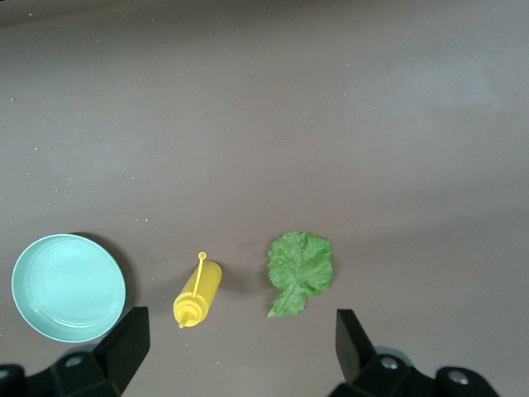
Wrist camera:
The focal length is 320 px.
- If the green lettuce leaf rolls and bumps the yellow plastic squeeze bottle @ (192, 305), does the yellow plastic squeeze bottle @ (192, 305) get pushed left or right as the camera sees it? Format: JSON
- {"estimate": "left"}
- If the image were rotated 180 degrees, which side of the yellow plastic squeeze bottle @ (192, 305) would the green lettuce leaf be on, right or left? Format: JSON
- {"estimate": "left"}
